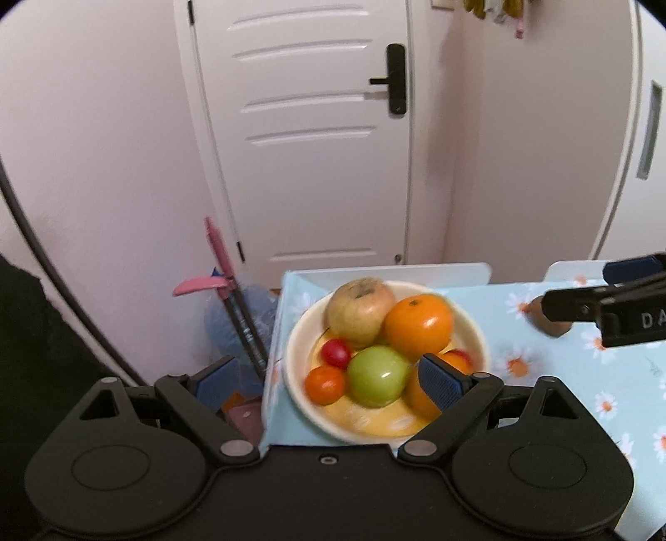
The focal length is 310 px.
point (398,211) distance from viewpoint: 1274 mm
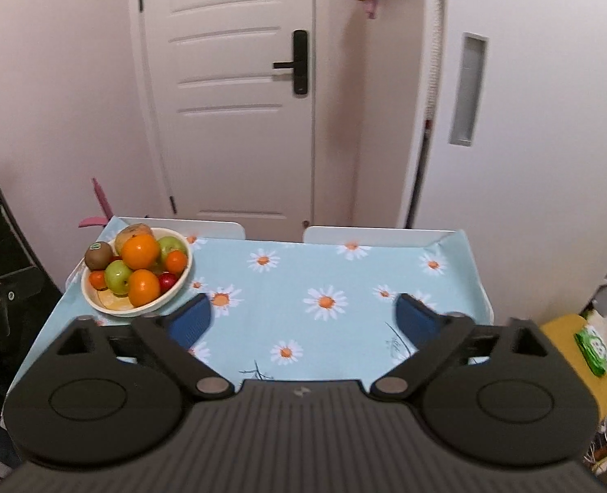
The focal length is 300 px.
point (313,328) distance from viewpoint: 401 mm
